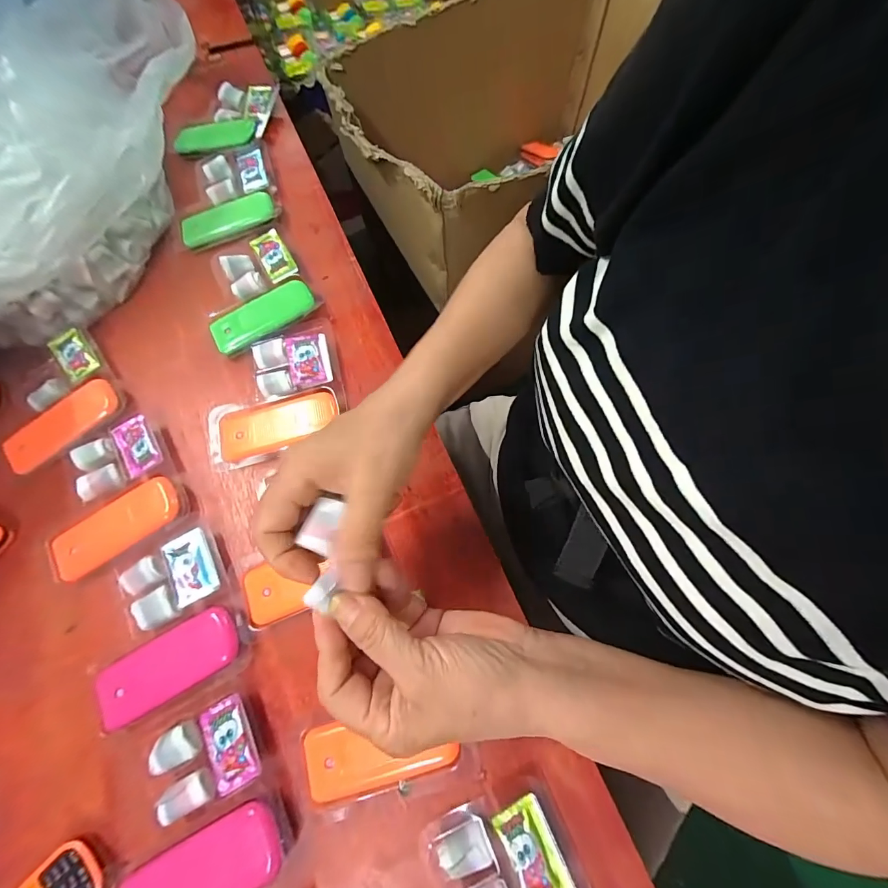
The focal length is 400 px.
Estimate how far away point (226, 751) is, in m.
0.269
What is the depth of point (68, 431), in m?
0.355
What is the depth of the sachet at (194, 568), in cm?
31.3
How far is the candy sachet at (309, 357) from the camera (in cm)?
37.4
